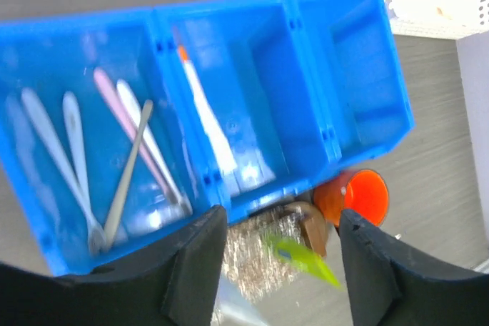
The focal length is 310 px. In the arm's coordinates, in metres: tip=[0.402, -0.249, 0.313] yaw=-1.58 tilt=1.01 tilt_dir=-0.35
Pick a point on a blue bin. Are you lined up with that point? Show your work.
Blue bin: pixel (296, 62)
Where the gripper would land if lowered straight down: (181, 197)
Error right in the image: about 0.110 m
Error up in the image: about 0.160 m
Image right, in the arm's axes = (cos(yaw), sin(yaw)) = (cos(-1.58), sin(-1.58)) = (-0.009, -1.000)
Image up, in the arm's axes = (-sin(yaw), cos(yaw)) = (1.000, -0.009)
Move = error right * image right + error up * image up = 0.110 * (-0.009, -1.000) + 0.160 * (1.000, -0.009) = (0.159, -0.111) m
Goal = tip + move = (0.402, -0.249) + (0.159, -0.111) = (0.561, -0.360) m
Distance to move = sqrt(0.159^2 + (-0.111)^2) = 0.194 m
Lined up (within 0.02 m)? 0.194 >= 0.02, so no
